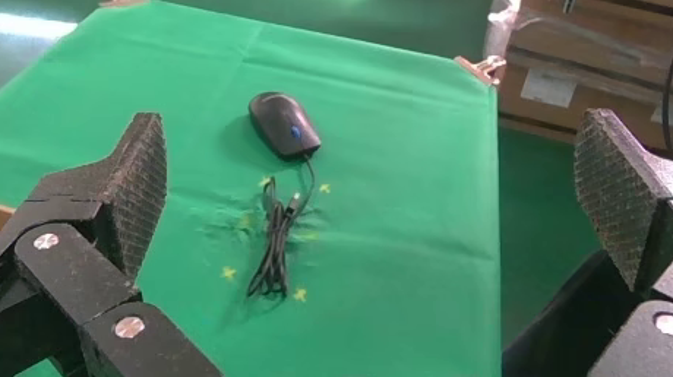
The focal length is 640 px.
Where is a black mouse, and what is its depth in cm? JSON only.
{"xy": [283, 123], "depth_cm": 72.8}
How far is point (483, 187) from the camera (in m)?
0.702
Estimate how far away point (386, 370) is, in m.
0.511
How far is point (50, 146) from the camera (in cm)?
70.3
